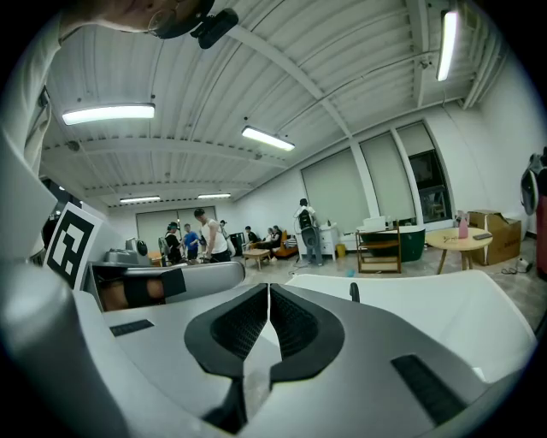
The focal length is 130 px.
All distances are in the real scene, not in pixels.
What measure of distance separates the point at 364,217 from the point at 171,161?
4399 millimetres

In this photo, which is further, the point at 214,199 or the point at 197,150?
the point at 214,199

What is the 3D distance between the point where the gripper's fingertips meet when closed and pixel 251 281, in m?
2.69

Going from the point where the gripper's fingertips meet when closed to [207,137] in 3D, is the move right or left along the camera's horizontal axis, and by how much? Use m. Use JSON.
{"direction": "left", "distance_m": 1.140}

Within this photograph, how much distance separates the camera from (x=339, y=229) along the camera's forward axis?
3017 millimetres

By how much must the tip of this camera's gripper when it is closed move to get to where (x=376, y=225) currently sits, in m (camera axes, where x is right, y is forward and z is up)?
(1.513, 1.489, -0.043)

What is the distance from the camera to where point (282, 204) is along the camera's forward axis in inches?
160.79

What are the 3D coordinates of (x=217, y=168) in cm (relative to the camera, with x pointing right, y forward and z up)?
(-145.1, 310.3, 130.1)

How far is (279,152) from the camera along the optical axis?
3.00 m

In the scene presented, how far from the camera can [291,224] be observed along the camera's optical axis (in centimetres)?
389.2

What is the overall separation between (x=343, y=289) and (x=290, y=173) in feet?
11.55

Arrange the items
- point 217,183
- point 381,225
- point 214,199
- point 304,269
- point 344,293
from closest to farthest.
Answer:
point 344,293, point 381,225, point 304,269, point 217,183, point 214,199

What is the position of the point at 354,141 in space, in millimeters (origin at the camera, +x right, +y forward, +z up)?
(1861, 2430, 1775)

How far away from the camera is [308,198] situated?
11.633 feet

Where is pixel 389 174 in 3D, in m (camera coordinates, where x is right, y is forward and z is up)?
(2.426, 2.091, 0.917)

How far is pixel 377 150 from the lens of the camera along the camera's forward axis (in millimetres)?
2172

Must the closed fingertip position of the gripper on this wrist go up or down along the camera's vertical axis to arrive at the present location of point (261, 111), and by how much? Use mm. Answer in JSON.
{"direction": "up", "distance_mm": 1689}

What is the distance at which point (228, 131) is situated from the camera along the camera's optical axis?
191.4cm

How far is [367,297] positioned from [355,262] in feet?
6.08

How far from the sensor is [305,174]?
3.52m

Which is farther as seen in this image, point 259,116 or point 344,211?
point 344,211

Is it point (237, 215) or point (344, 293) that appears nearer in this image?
point (344, 293)

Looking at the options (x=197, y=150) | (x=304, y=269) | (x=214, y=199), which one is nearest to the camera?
(x=197, y=150)

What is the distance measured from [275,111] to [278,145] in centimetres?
58.1

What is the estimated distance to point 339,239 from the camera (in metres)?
2.91

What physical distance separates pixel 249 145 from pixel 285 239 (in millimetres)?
2648

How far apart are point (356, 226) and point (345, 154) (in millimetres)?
1739
